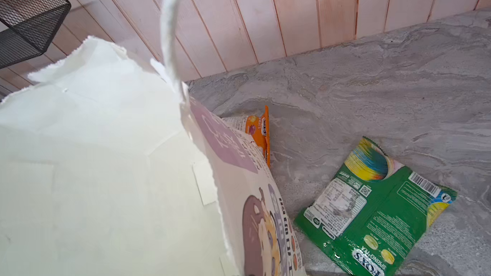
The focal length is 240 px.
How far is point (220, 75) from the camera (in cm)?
58.2
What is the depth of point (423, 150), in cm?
35.8
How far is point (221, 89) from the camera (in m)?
0.563
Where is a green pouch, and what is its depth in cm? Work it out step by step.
Pixel: (378, 206)
Opposite edges: (333, 260), (409, 167)
Apparent size = √((409 − 333)² + (260 − 167)²) = 120 px
Actual size ≈ 16.0 cm
Depth = focal length × actual size ÷ apparent size = 240 × 16.0 ÷ 120 = 32.0 cm
